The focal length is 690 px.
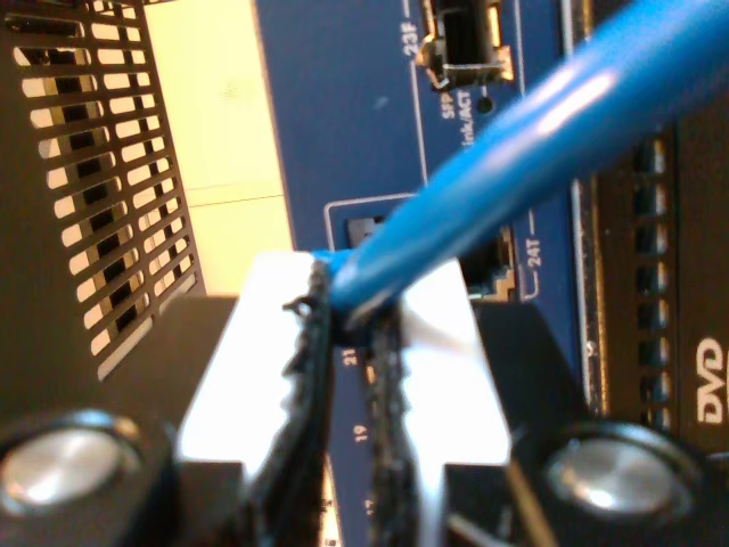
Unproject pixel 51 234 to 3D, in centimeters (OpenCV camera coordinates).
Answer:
(-14.9, -1.7, 32.6)

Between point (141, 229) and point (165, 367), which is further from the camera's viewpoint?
point (141, 229)

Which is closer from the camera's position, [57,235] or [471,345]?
[471,345]

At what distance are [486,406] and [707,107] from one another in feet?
0.17

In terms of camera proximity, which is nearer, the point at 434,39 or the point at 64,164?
the point at 434,39

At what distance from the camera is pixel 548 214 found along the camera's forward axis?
0.351 ft

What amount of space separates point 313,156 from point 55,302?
0.849 ft

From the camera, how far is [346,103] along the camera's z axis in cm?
10.3

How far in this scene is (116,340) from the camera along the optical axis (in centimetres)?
38.0

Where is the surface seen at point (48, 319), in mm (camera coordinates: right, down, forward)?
(-147, 22, 316)

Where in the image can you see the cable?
(537, 143)

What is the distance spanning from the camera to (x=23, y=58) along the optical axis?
0.32m

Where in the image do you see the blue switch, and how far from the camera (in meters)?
[342,104], 0.104 meters

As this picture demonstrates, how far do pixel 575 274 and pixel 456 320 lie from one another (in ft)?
0.11

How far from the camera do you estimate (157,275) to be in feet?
1.47

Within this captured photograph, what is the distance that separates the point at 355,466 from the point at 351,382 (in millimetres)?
16

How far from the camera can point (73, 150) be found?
1.166ft

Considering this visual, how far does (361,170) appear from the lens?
0.11 m

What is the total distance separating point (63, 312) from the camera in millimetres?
329
